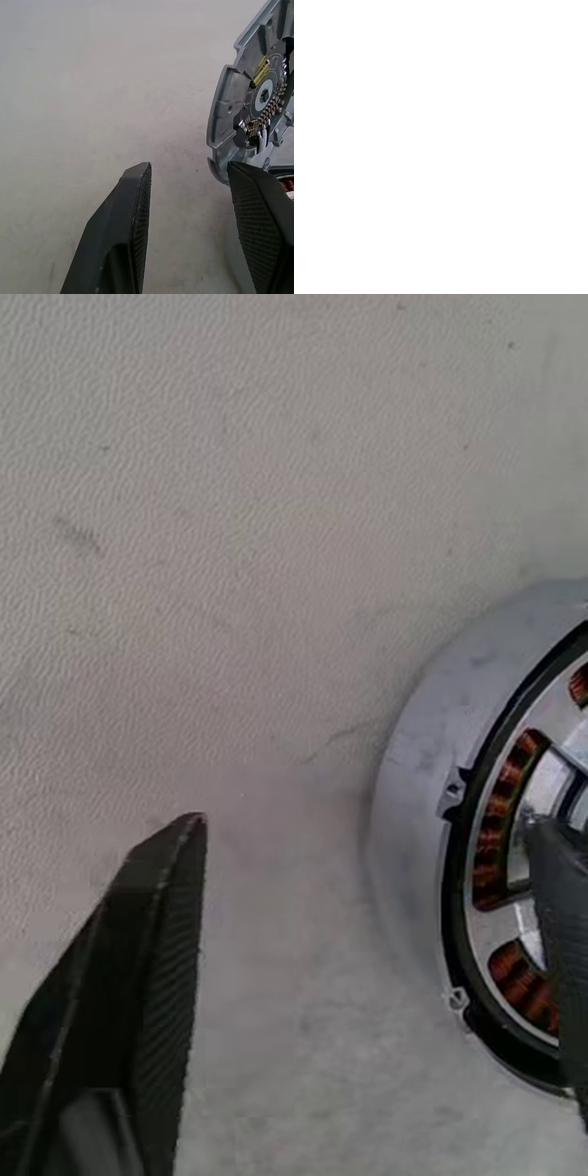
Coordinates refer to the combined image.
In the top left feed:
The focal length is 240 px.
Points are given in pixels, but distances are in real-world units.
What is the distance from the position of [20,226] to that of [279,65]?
0.570ft

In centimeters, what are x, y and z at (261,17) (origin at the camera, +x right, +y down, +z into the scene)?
(4.2, -4.7, 8.5)

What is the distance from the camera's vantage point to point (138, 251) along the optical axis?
68mm

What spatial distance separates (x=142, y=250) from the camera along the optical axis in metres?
0.07

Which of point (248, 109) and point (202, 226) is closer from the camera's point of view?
point (248, 109)

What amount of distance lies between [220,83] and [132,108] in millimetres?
155

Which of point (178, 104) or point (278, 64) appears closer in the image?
point (278, 64)

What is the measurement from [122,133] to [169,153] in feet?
0.16

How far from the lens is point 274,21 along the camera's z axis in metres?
0.09

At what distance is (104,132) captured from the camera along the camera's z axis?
22.0 cm

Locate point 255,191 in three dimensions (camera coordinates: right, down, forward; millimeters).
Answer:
(33, 14, 72)

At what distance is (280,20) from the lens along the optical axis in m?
0.09

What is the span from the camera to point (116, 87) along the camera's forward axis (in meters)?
0.25

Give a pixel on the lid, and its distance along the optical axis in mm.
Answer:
(266, 91), 108 mm

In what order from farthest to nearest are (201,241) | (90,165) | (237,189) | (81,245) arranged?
1. (90,165)
2. (201,241)
3. (237,189)
4. (81,245)

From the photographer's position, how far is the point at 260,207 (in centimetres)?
6.8

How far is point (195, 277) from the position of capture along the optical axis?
13.1 centimetres

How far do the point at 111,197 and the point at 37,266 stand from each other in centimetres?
10.0
